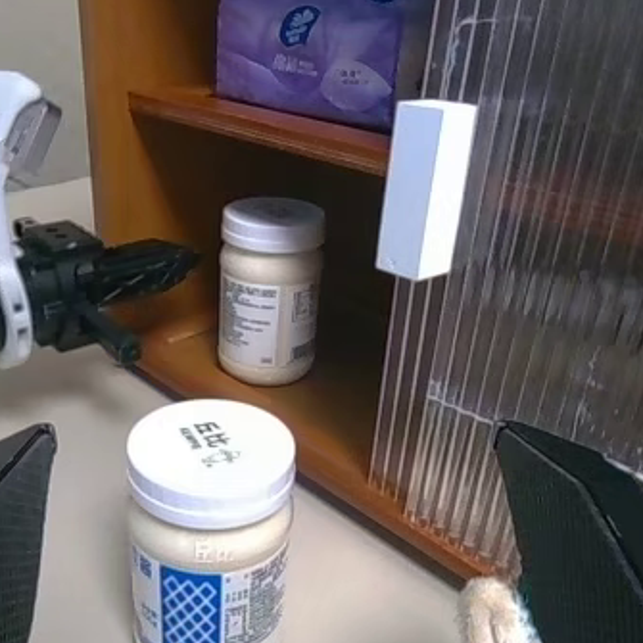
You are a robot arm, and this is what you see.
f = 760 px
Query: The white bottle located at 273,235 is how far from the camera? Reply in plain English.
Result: 36.3 cm from the camera.
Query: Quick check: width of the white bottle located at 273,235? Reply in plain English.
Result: It's about 4.9 cm across.
